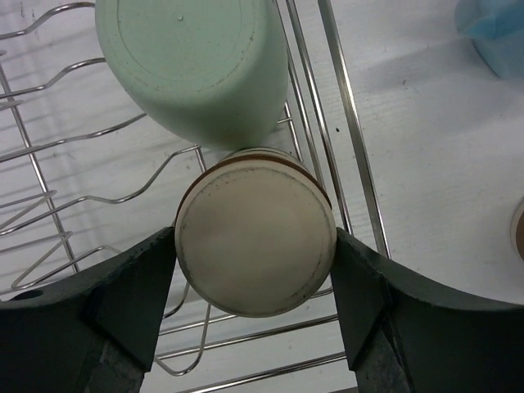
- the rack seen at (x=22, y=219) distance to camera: 24.5 cm
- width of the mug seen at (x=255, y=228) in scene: 6.4 cm
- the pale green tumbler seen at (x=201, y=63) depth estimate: 9.5 cm
